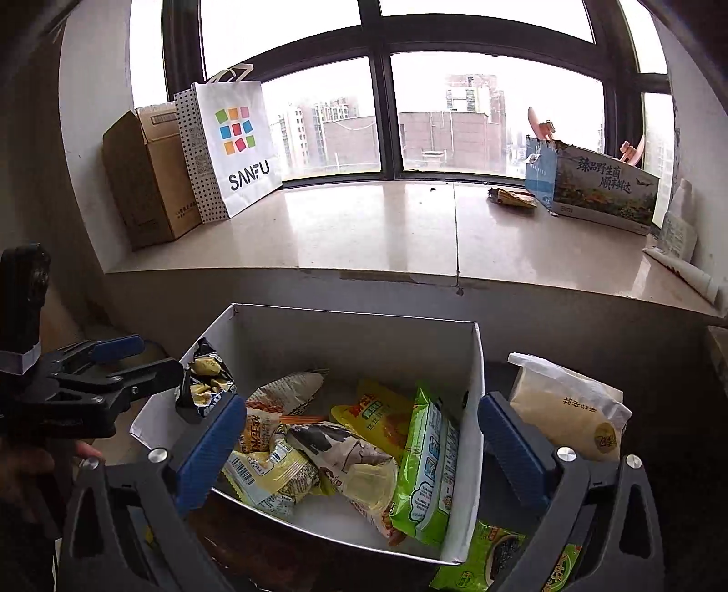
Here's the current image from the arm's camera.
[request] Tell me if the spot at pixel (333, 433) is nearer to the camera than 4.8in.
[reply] no
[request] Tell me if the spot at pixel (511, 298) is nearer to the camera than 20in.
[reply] yes
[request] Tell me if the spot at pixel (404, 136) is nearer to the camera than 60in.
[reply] yes
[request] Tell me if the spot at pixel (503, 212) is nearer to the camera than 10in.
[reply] no
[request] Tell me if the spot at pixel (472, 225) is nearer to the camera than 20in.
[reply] yes
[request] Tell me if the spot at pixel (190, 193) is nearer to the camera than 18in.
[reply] no
